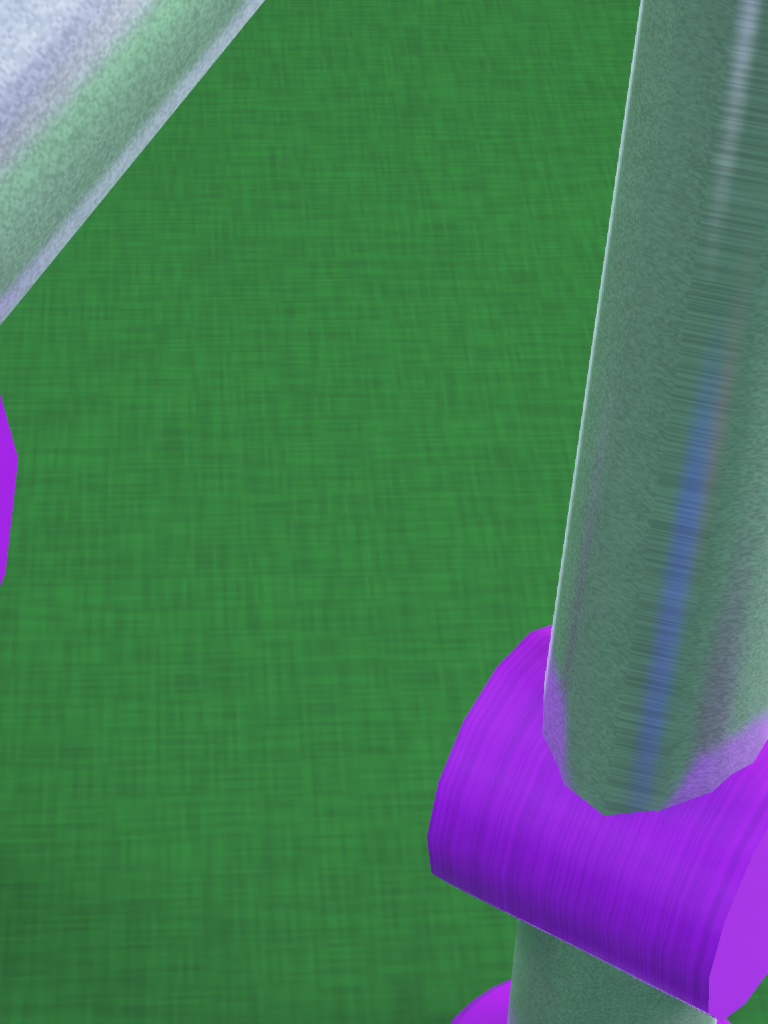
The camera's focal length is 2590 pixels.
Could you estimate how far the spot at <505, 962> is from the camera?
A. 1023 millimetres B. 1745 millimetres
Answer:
A
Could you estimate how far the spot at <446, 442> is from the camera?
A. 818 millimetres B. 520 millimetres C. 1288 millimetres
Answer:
C
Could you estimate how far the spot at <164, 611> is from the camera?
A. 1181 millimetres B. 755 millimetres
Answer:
A
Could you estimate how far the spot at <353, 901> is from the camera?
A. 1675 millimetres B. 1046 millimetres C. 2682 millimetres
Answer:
B
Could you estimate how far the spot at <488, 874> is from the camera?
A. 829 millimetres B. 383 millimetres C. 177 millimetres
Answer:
A
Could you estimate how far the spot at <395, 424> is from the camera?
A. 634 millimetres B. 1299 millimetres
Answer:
B
